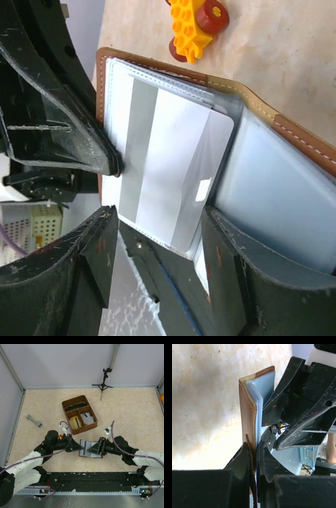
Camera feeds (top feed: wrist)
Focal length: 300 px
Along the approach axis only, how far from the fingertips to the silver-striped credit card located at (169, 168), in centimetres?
Still 1.5 cm.
